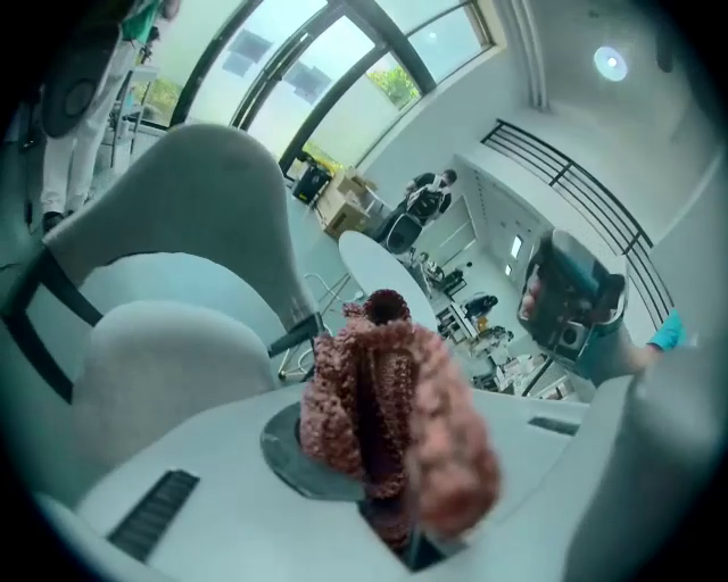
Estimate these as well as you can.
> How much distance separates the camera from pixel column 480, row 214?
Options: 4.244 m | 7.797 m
4.244 m
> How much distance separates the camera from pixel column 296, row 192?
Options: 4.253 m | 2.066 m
2.066 m
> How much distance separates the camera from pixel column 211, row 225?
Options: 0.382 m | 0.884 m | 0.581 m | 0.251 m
0.251 m
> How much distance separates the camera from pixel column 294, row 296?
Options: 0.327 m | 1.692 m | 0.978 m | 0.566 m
0.327 m
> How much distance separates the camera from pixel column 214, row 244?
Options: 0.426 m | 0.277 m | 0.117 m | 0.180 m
0.277 m
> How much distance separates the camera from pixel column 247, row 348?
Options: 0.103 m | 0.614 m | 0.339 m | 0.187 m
0.339 m
